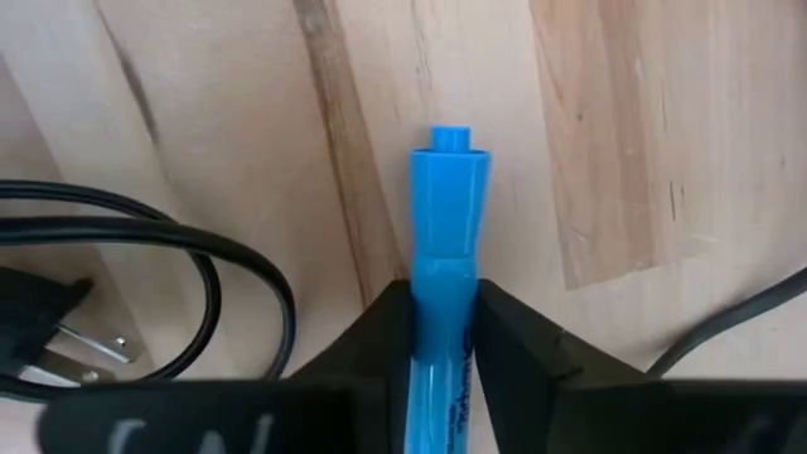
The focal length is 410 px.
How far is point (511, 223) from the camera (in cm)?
10.7
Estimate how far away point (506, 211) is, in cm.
10.5
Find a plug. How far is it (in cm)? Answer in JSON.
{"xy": [51, 331], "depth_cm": 8.9}
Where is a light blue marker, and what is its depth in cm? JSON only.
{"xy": [444, 203], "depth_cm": 8.7}
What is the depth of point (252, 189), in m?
0.093
